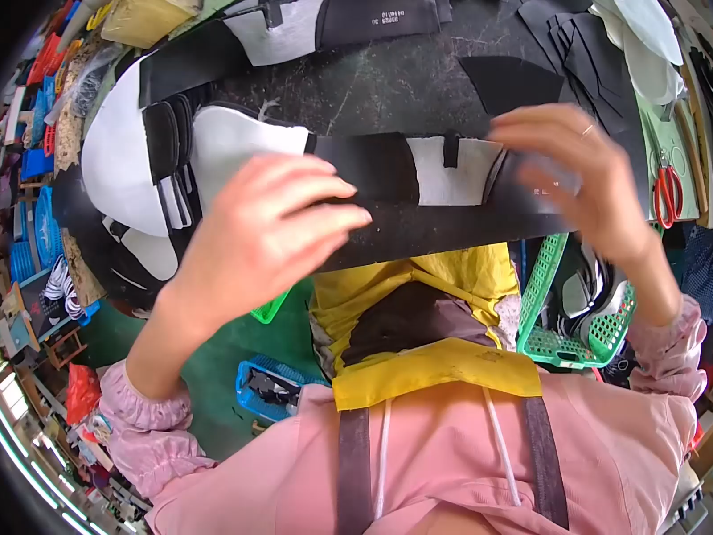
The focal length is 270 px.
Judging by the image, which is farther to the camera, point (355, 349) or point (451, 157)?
point (355, 349)

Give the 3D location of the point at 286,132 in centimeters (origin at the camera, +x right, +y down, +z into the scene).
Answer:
(-5.9, -10.9, 19.9)

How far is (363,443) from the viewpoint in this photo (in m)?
0.17

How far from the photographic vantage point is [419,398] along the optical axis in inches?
9.08

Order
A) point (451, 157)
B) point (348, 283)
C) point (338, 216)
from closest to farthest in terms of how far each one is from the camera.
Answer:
1. point (338, 216)
2. point (451, 157)
3. point (348, 283)

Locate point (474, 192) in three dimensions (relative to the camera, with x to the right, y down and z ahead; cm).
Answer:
(10.4, -6.8, 22.2)

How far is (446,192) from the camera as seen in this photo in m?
0.23

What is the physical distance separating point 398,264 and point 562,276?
41.1 centimetres

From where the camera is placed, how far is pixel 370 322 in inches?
15.18

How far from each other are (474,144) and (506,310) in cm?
27.7

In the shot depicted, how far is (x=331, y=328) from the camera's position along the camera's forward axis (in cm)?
41.0

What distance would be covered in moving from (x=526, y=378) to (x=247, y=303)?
24.1cm

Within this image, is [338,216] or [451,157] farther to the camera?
[451,157]

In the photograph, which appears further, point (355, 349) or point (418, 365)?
point (355, 349)

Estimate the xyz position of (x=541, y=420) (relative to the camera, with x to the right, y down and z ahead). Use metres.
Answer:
(0.148, 0.126, 0.160)

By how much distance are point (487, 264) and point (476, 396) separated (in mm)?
187

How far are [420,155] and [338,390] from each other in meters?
0.22

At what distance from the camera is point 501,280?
1.166 feet

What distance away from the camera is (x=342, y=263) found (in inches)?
10.62

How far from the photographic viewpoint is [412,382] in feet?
0.67

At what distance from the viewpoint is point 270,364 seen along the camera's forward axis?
4.026 ft

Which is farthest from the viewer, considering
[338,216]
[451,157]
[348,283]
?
[348,283]

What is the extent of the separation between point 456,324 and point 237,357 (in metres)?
1.39
